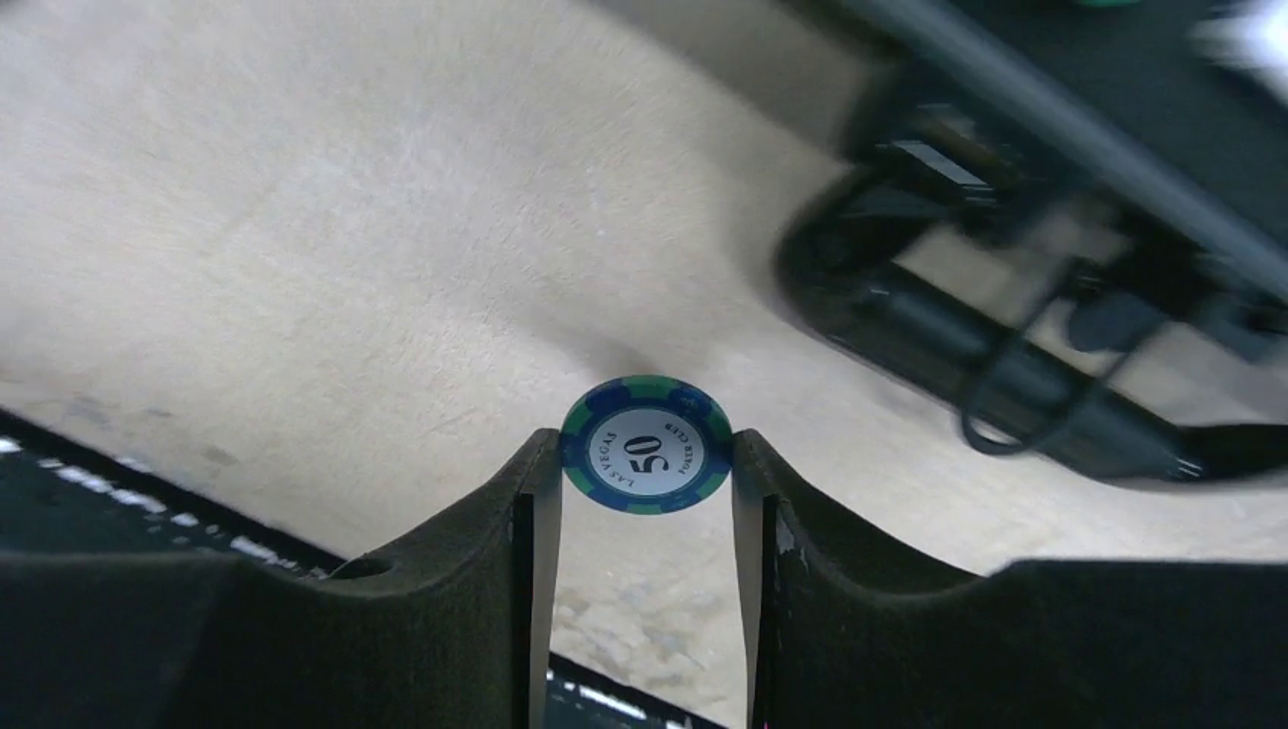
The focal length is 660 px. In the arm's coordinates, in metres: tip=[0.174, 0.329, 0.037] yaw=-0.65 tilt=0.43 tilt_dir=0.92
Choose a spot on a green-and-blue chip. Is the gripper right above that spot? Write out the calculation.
Green-and-blue chip: at (646, 436)
Where the gripper would land: (649, 442)
Offset right in the image ≈ -0.001 m
Offset up in the image ≈ 0.003 m
Image right, in the arm's axes = (cos(yaw), sin(yaw)) = (cos(-0.65), sin(-0.65)) = (0.796, -0.605)
Image up, in the arm's axes = (-sin(yaw), cos(yaw)) = (0.605, 0.796)
Move = offset right × image right + offset up × image up = -0.001 × (0.796, -0.605) + 0.003 × (0.605, 0.796) = (0.001, 0.003) m
Goal = tip + move = (0.174, 0.329) + (0.001, 0.003) = (0.175, 0.332) m
Length of the move = √(0.001² + 0.003²) = 0.003 m
Lined up (within 0.02 m)? 0.003 < 0.02, so yes
